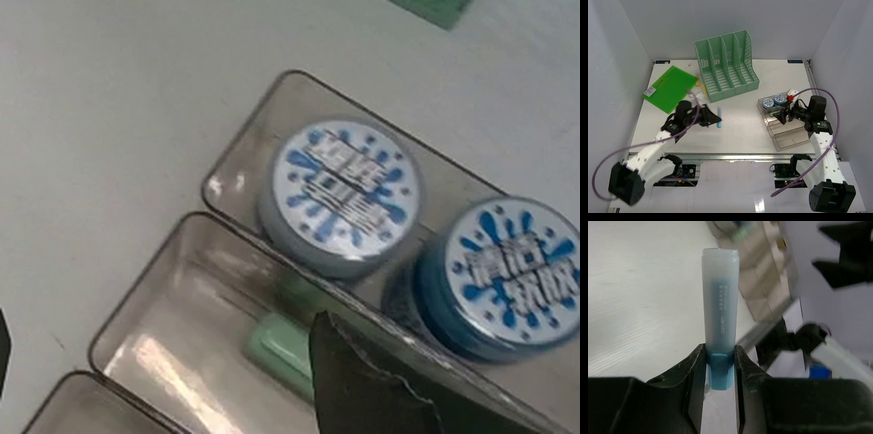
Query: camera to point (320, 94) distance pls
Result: 15.0 inches.
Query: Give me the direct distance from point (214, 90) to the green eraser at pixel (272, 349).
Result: 5.6 inches.
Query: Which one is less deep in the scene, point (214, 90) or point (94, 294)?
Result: Point (94, 294).
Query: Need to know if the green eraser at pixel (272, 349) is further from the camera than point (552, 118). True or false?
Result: False.
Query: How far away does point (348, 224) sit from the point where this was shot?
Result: 11.0 inches.
